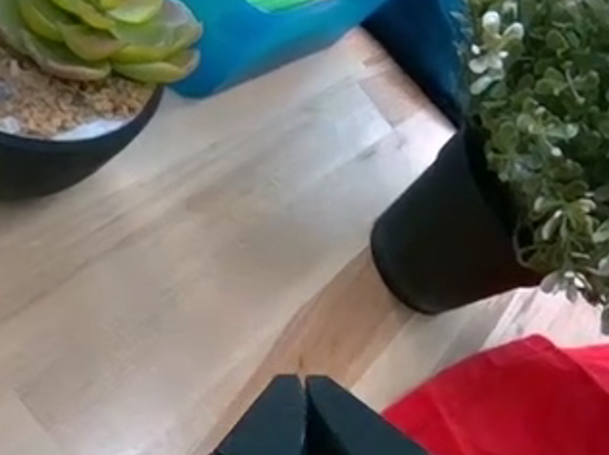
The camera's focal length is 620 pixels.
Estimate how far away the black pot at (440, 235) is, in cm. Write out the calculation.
True size ≈ 6.7 cm
Edge pixels: (423, 174), (468, 302)
Size in the image = √((468 − 423)² + (302 − 174)²) = 136 px
Distance = focal length × true size ÷ size in the image = 620 × 6.7 ÷ 136 = 30.5 cm
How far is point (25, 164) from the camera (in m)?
0.185
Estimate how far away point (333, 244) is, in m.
0.320
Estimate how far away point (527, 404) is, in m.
0.337
